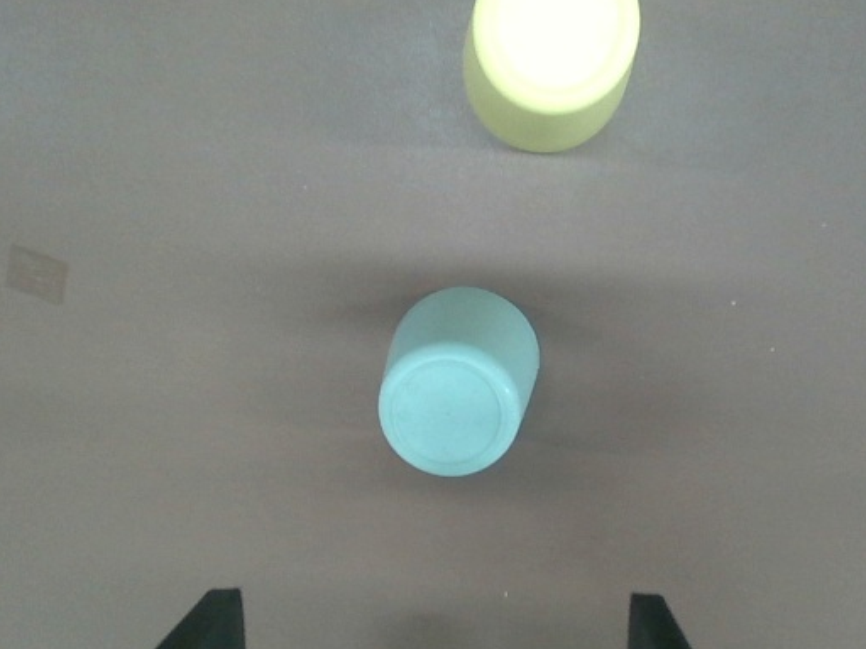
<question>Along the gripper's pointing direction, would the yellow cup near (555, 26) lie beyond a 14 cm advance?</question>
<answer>no</answer>
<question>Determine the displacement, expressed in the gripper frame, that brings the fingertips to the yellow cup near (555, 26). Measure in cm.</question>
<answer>3.5 cm to the right; 16.8 cm up; 7.4 cm forward</answer>
